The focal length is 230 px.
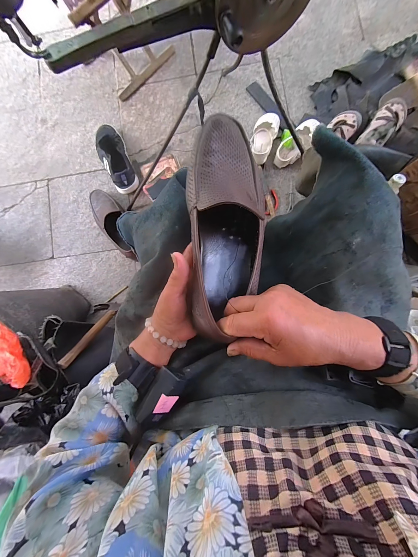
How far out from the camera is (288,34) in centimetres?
80.3

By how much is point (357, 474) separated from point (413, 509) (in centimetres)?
3.3

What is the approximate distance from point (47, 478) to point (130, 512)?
0.119 m

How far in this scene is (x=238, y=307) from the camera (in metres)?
0.238

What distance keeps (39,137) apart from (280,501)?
1.199 metres

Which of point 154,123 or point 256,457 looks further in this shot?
point 154,123

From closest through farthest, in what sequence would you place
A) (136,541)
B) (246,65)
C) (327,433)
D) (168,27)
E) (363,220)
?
(136,541), (327,433), (363,220), (168,27), (246,65)

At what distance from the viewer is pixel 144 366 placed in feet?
0.955

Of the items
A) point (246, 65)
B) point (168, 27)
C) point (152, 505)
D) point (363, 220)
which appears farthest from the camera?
point (246, 65)

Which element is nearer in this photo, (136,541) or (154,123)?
(136,541)

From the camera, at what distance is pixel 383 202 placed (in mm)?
312

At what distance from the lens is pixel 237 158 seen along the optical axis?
293 mm

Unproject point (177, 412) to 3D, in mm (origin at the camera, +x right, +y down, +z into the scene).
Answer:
(-39, 165, 285)

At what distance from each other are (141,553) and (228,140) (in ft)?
1.290

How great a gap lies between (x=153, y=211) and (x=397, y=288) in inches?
14.29

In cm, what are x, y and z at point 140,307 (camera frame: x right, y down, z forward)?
(-9.9, 4.2, 33.4)

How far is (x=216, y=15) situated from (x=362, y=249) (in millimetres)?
414

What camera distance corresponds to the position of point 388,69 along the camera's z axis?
71.7 cm

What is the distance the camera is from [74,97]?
2.838 feet

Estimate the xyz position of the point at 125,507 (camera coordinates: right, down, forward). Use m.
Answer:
(-0.067, 0.185, 0.187)

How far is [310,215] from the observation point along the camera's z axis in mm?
365

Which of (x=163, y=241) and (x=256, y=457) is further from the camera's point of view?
(x=163, y=241)

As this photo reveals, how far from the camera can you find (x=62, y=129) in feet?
2.829
